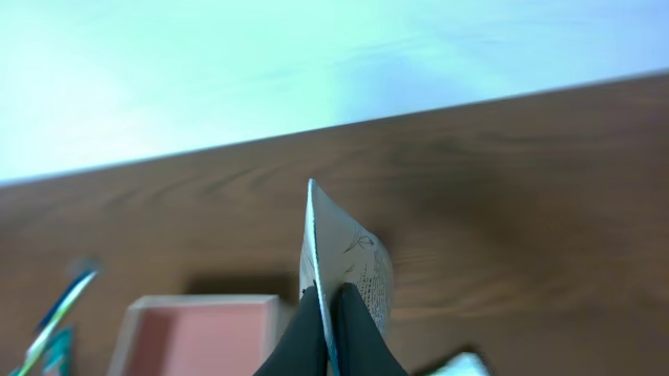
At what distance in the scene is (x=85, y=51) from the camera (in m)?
0.47

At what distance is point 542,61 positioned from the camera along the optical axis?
0.53 m

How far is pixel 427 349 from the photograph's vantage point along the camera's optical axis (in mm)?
430

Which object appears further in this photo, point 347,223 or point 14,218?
point 14,218

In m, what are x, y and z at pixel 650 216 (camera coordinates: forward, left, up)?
(0.456, -0.422, -0.039)

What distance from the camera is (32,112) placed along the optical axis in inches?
22.10

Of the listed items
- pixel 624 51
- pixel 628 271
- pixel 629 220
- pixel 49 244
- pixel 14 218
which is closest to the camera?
pixel 628 271

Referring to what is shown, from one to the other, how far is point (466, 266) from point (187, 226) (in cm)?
45.8

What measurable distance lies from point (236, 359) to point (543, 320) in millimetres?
402

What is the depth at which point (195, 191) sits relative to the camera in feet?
2.06

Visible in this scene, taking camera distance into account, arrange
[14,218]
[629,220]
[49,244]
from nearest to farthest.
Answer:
[629,220] < [49,244] < [14,218]

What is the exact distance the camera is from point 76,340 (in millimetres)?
526

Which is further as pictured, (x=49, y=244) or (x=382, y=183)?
(x=49, y=244)

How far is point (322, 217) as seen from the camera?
0.10 meters

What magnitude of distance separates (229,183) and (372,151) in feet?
0.87

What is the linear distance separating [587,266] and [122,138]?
776 millimetres

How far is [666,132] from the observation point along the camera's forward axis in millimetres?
509

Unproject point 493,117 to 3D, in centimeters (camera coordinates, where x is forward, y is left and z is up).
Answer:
(58.2, -27.1, 12.1)

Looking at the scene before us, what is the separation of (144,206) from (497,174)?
0.62 m

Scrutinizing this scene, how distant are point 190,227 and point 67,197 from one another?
1.025 feet

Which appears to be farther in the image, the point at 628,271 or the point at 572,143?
the point at 572,143

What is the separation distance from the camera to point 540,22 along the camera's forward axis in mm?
468

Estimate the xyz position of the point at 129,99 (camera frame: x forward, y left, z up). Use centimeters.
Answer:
(54.5, 33.3, 14.4)
